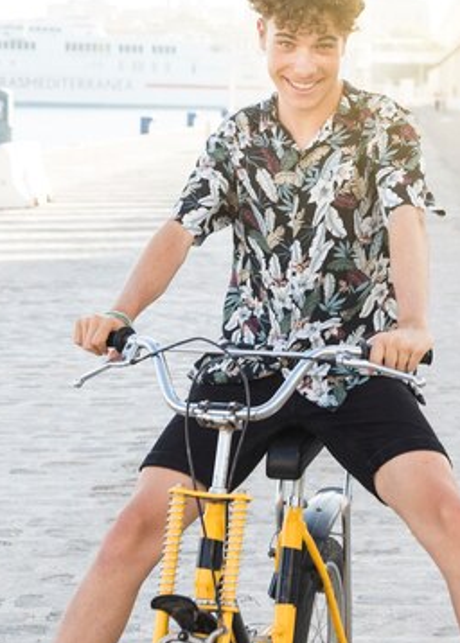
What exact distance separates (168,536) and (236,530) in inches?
4.7

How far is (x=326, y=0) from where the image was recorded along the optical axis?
12.3 feet

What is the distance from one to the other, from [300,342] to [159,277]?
33 centimetres

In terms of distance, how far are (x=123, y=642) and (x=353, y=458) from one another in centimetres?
189

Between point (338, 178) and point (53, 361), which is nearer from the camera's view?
point (338, 178)

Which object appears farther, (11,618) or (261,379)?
(11,618)

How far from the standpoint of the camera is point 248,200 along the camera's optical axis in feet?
12.4

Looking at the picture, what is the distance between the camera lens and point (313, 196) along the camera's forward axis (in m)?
3.73

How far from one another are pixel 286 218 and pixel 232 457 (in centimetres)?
49

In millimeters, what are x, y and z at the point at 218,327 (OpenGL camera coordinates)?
(-74, -40, -12066)

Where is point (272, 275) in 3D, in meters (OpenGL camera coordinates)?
(0.08, 0.09, -3.75)

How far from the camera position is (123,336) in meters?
3.56

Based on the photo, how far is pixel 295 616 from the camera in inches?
145

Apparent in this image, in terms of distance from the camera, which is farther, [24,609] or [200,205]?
[24,609]

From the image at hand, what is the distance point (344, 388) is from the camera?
3.63m

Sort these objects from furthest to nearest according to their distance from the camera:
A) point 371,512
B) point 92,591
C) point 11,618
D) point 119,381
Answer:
point 119,381, point 371,512, point 11,618, point 92,591

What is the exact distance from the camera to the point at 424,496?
3.48 m

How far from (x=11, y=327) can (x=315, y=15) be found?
29.4 feet

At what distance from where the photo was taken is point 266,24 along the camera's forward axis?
12.6 feet

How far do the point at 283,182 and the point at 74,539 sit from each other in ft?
9.91

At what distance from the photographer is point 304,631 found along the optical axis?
3747mm

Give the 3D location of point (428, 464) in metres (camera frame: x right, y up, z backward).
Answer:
(0.37, -0.27, -3.53)

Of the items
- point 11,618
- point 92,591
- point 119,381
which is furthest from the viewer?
point 119,381
